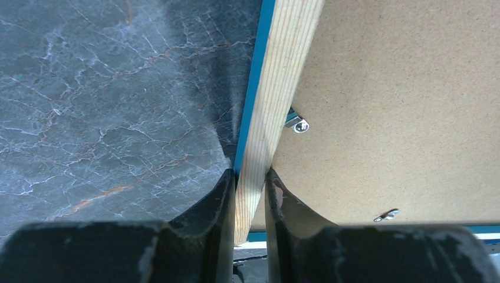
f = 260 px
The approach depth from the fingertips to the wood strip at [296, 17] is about 10 mm.
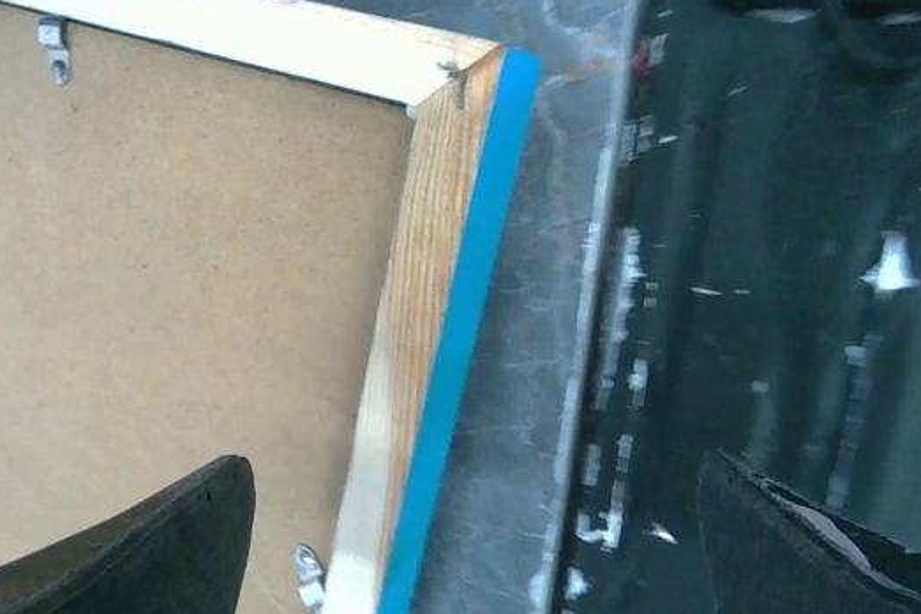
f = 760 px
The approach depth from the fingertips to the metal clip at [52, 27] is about 119 mm.
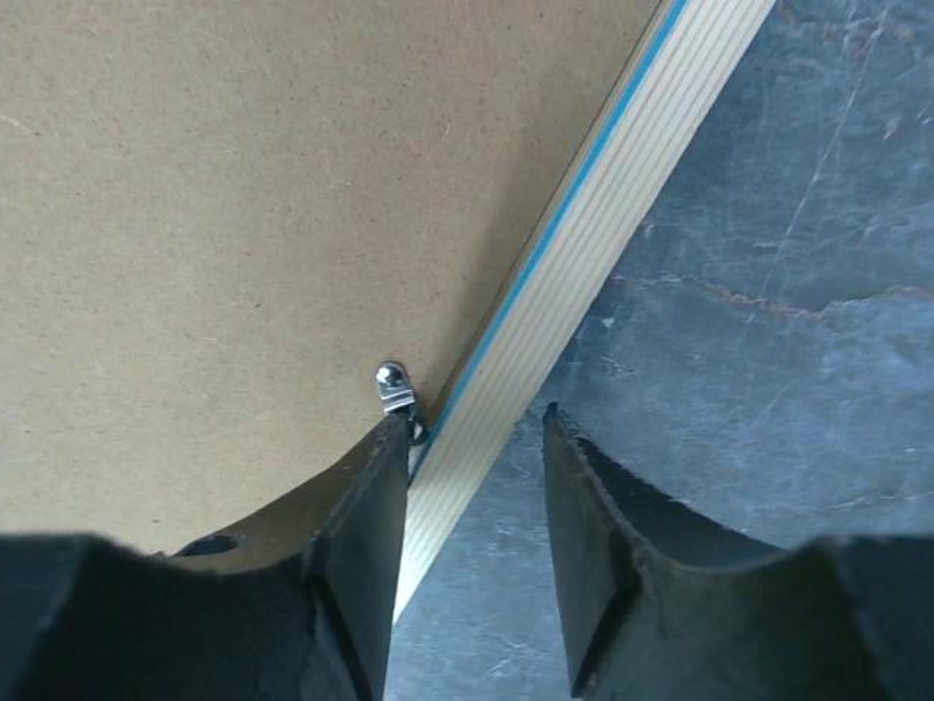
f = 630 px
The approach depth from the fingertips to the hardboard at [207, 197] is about 30 mm.
